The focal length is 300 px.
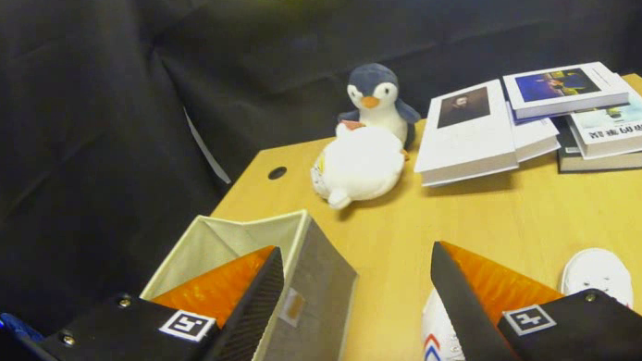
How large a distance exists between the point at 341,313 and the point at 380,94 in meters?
0.442

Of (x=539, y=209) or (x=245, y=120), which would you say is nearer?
(x=539, y=209)

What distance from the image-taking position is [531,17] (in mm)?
501

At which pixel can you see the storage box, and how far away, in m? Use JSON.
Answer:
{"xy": [301, 323], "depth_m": 0.275}

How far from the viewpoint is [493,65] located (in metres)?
0.630

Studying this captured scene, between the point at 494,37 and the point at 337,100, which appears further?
the point at 337,100

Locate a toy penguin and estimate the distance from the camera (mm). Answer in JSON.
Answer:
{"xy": [376, 99], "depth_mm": 558}

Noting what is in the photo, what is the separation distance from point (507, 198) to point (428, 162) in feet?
0.477

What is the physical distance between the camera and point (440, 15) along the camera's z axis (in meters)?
0.594

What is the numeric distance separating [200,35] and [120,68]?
34.0 cm

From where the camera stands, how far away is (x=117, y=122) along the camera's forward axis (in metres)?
0.883

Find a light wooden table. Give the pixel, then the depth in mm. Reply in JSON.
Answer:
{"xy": [587, 221], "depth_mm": 292}

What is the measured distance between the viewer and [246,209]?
73.5cm

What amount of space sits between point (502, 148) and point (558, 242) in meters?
0.178

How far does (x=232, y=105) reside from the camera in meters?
1.016

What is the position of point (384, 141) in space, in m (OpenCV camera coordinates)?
(0.112, -0.079, 0.525)

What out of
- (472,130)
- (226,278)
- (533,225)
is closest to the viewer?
(226,278)

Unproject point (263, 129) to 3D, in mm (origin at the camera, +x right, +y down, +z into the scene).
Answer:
(-205, -200, 1038)

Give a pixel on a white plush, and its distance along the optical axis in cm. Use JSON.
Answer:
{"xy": [358, 164], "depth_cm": 51.8}

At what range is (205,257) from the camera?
1.297 feet

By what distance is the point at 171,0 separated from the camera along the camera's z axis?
793mm
